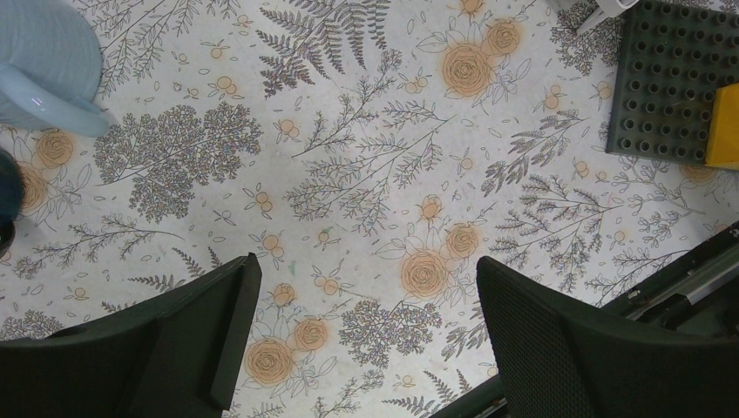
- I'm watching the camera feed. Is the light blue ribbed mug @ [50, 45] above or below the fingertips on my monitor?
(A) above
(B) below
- A
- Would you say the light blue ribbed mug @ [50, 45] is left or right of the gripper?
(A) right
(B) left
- B
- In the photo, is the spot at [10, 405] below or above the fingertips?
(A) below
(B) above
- A
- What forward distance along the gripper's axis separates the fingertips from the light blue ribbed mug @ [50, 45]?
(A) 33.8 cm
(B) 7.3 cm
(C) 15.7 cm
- C
